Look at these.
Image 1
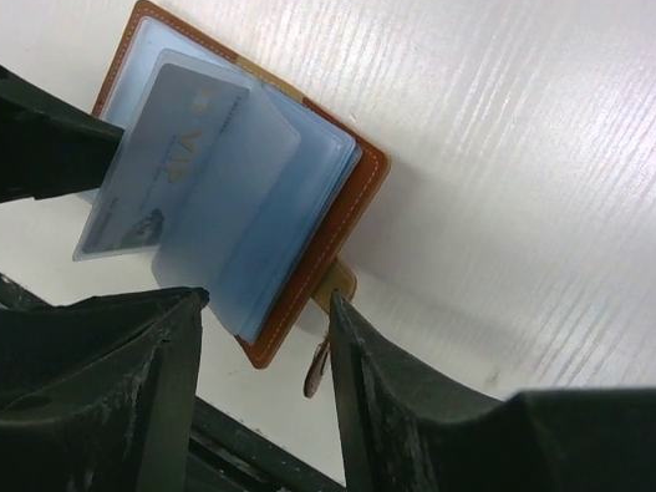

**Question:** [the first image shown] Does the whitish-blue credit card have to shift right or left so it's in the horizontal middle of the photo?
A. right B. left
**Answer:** A

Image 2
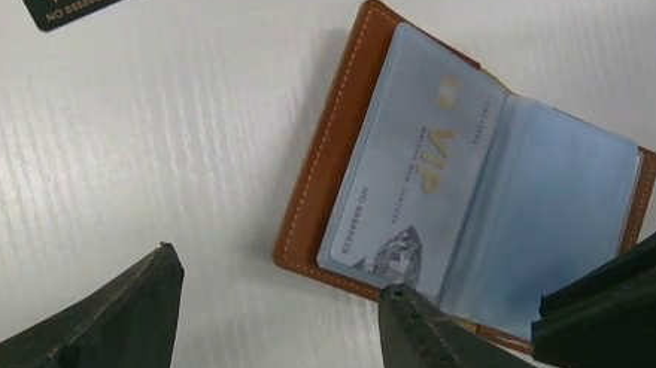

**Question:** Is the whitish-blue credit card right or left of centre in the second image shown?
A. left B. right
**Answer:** B

